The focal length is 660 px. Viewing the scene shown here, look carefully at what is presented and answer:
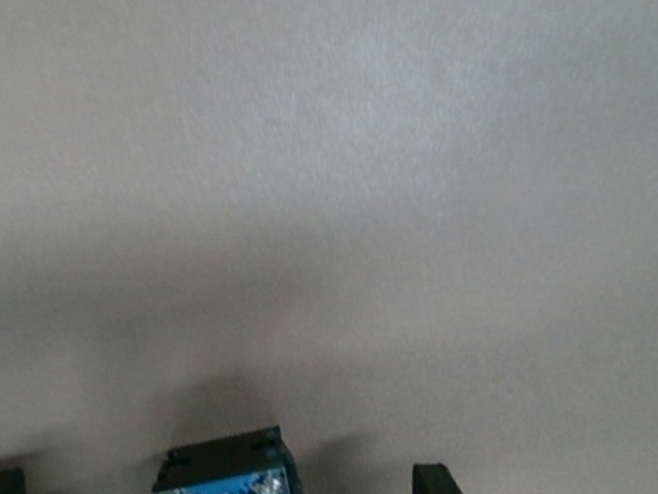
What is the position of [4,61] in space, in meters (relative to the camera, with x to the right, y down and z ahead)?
(-0.086, -0.049, 0.166)

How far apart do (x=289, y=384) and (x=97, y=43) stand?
0.10 m

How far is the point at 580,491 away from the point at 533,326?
4.9 cm

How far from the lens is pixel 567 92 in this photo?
0.596 feet

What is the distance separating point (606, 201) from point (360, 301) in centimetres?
7.2

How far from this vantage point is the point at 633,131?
0.18m

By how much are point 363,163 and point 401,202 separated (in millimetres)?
15

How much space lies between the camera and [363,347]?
182mm

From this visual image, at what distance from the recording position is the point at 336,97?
0.576 feet

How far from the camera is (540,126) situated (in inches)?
7.16

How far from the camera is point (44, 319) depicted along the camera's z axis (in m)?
0.17

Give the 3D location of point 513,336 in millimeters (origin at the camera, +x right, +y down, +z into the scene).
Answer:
(50, 25, 186)

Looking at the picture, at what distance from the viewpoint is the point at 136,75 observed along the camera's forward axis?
0.17 metres

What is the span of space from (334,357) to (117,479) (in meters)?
0.07

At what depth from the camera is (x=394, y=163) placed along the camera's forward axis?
0.18 m

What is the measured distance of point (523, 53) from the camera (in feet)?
0.59

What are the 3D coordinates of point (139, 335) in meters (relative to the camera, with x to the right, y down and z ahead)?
(-0.052, 0.024, 0.176)

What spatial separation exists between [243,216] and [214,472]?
0.07 m
